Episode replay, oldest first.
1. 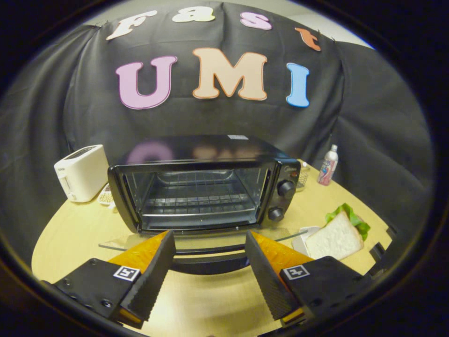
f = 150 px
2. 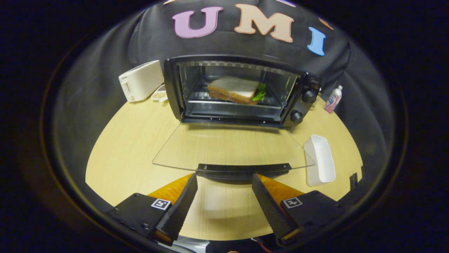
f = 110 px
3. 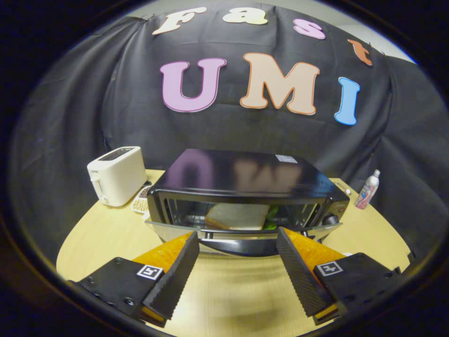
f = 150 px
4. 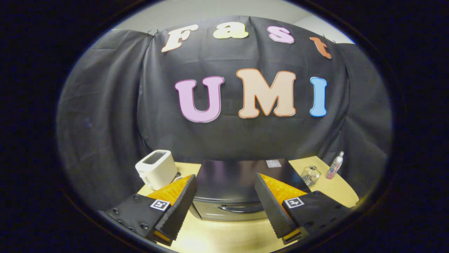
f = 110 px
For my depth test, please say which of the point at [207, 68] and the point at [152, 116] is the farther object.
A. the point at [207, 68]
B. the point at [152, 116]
B
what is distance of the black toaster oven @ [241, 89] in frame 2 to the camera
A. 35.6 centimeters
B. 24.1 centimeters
B
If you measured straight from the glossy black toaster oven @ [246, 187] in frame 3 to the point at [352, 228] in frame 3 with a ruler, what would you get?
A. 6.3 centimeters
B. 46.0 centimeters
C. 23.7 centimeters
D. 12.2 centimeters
B
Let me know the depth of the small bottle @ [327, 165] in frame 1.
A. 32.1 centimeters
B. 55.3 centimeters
B
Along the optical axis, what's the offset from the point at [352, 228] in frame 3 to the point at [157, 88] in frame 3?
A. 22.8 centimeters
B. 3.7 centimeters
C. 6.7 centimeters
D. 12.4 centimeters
A
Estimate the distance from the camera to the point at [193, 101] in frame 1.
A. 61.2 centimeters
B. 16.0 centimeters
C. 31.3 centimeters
A
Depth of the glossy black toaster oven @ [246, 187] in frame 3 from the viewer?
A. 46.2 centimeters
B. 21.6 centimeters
B
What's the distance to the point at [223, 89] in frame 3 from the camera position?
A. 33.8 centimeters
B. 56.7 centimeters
B
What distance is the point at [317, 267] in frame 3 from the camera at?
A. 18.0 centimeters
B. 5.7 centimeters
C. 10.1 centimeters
B
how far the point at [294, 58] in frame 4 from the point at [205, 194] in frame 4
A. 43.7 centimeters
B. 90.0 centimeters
B
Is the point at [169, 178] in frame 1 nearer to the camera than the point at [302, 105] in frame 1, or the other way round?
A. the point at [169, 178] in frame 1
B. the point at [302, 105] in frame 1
A
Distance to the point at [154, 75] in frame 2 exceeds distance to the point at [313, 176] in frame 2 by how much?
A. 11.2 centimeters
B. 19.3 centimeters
B
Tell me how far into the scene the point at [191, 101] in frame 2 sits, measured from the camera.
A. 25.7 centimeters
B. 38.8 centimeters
A
